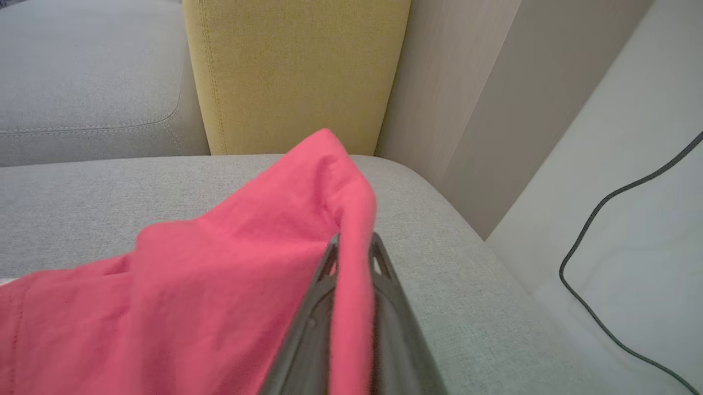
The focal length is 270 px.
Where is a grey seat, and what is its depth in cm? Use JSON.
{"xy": [79, 206], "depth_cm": 21.6}
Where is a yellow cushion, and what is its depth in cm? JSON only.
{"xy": [294, 58], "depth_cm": 36.6}
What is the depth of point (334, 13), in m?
0.35
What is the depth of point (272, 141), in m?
0.44
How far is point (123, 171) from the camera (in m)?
0.27
